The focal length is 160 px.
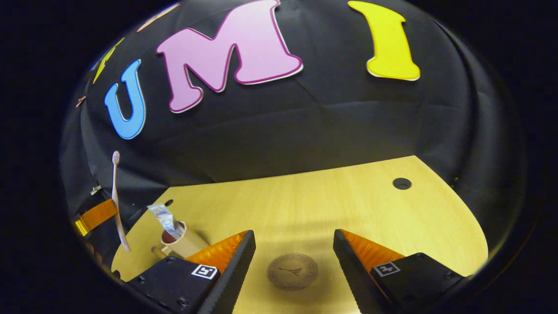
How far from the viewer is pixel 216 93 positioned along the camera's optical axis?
0.332 meters

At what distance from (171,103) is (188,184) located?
41.0 centimetres

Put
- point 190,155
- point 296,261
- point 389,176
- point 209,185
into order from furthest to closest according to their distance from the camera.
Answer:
point 209,185 → point 190,155 → point 389,176 → point 296,261

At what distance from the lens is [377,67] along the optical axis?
0.865ft

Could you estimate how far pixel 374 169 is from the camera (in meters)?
0.410

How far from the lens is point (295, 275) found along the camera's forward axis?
7.98 inches

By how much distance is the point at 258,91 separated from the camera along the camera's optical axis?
33.3 cm

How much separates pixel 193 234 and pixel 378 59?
0.624 m

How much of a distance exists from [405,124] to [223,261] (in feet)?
1.704

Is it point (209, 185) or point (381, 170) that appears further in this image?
point (209, 185)

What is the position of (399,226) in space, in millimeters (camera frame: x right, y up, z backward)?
(245, -158, -220)

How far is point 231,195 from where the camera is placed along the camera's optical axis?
49.0cm

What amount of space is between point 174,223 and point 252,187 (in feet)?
0.978

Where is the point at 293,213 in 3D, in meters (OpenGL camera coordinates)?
(0.034, -0.156, -0.358)

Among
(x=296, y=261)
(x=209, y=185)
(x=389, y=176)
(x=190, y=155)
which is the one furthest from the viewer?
(x=209, y=185)

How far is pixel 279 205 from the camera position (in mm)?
397

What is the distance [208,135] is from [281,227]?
1.130ft

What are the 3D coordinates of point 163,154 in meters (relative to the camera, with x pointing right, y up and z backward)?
(-0.447, 0.017, -0.484)

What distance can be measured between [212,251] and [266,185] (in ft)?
1.322

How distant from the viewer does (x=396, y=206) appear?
0.267 meters

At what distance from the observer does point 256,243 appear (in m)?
0.295

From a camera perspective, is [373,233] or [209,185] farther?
[209,185]

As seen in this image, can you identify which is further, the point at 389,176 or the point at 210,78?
the point at 389,176
